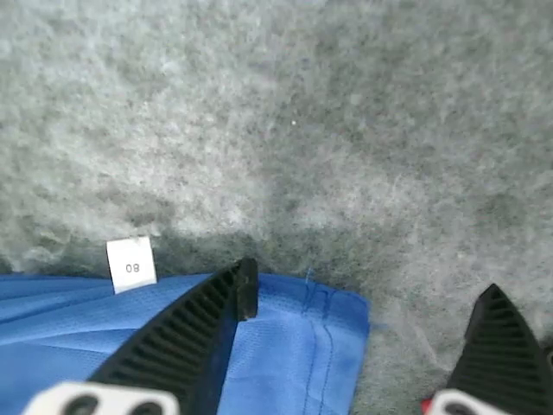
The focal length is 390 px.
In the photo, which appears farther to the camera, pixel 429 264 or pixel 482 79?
pixel 429 264

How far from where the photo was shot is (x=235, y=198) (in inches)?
4.90

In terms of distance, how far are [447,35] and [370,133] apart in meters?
0.031

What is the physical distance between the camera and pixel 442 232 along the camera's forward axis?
0.128m

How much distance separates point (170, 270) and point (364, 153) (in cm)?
8.0

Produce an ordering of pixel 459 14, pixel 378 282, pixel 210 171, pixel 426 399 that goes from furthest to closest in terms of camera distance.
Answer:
pixel 426 399, pixel 378 282, pixel 210 171, pixel 459 14

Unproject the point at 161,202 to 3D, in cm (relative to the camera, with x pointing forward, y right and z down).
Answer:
(12.6, -4.0, -0.2)

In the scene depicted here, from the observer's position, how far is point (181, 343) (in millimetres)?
91

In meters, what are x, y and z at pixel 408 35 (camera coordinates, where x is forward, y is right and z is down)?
(0.098, 0.031, -0.043)

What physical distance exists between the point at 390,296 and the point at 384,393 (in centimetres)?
5.9

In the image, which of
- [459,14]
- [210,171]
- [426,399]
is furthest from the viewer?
[426,399]

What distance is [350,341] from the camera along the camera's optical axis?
0.138 meters

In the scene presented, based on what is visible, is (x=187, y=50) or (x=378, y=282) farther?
(x=378, y=282)

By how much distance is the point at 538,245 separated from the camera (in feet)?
0.427

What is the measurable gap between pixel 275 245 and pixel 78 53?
80mm

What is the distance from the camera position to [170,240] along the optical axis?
13.4 cm

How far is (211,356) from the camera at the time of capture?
0.090m

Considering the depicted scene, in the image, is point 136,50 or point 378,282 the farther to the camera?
point 378,282

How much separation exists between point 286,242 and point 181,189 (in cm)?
3.9

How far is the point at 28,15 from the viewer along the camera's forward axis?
9.8 centimetres

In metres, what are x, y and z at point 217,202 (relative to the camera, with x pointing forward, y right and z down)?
(0.125, -0.022, -0.002)

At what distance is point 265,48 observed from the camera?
10.1cm

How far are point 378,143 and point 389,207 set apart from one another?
2.2cm
